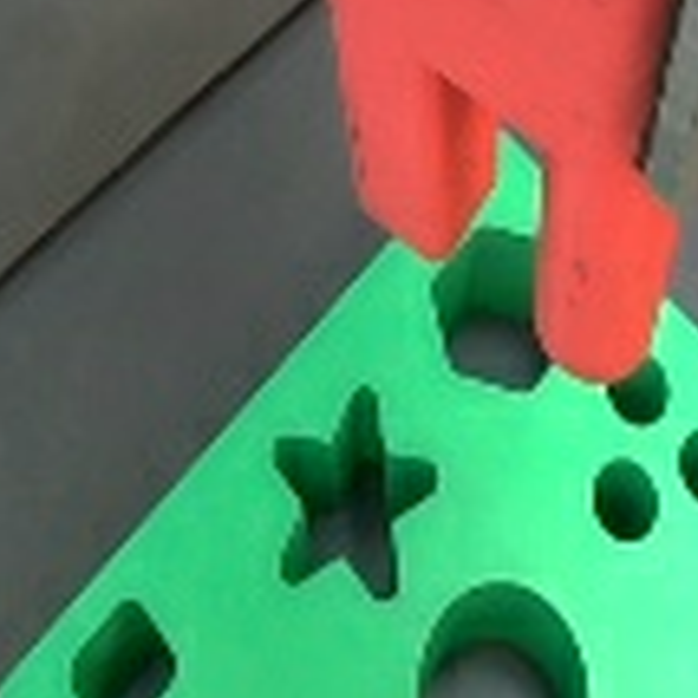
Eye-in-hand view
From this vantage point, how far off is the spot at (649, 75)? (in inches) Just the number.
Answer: 5.3
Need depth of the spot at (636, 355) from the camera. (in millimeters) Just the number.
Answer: 194
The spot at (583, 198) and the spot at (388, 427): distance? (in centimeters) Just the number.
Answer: 20.7
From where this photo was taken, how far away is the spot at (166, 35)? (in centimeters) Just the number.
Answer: 45.8
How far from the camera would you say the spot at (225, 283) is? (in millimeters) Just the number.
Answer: 443
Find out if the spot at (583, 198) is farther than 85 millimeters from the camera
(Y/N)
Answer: Y
